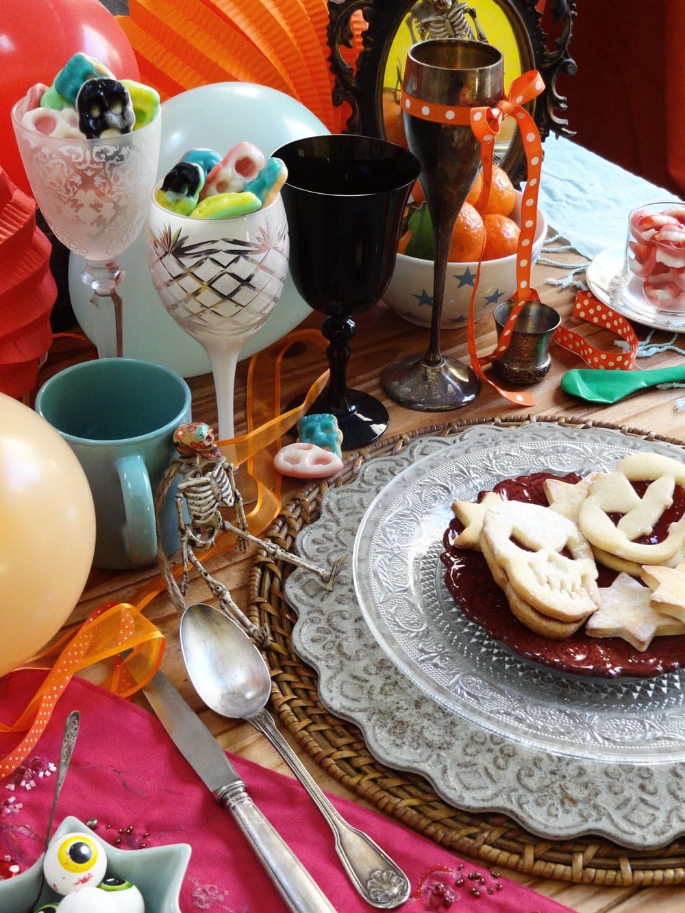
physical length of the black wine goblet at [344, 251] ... 17.4 cm
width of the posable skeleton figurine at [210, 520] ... 4.8 cm
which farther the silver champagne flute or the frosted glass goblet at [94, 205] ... the silver champagne flute
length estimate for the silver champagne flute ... 21.5 cm
